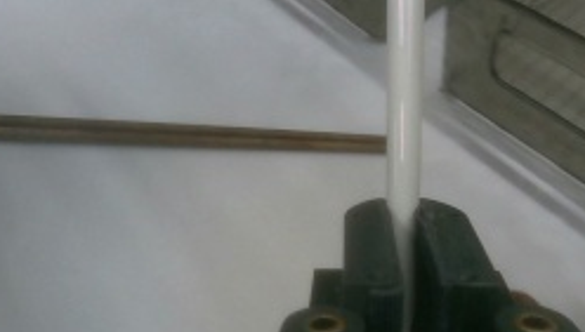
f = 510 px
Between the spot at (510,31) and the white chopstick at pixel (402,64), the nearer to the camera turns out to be the white chopstick at pixel (402,64).
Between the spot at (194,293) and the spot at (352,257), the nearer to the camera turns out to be the spot at (352,257).
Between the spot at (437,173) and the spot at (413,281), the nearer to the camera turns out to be the spot at (413,281).
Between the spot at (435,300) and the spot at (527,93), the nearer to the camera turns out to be the spot at (435,300).
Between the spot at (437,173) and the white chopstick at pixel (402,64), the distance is 7.3 inches.
